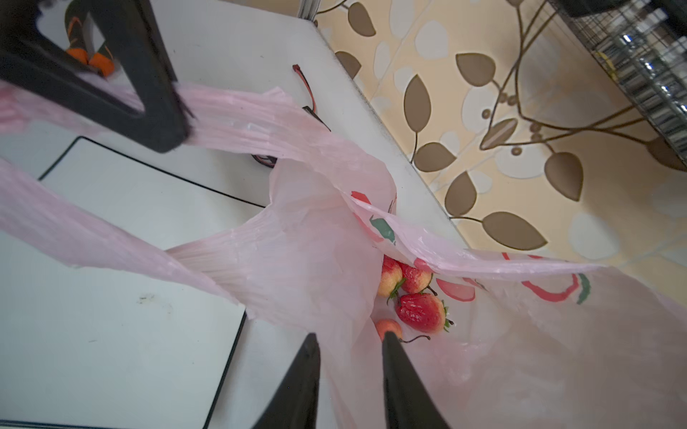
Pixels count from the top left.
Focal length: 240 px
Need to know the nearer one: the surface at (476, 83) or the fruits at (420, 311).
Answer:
the fruits at (420, 311)
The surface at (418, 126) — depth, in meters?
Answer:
~0.579 meters
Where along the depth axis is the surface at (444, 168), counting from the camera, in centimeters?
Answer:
~56.3 centimeters
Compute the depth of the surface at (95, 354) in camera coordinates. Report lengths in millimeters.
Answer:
~199 millimeters
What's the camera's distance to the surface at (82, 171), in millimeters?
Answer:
~255 millimeters
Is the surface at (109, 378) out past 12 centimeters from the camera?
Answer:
yes
